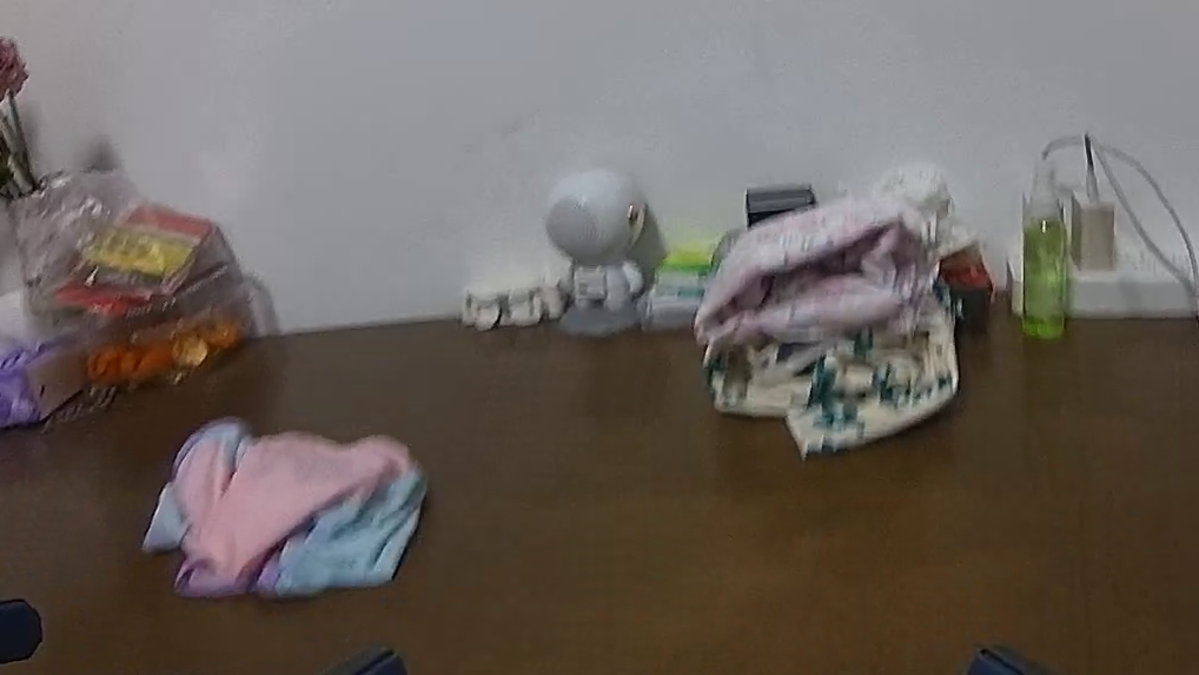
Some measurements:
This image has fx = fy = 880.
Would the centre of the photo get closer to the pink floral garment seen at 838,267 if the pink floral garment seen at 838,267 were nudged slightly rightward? no
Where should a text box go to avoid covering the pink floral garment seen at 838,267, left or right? left
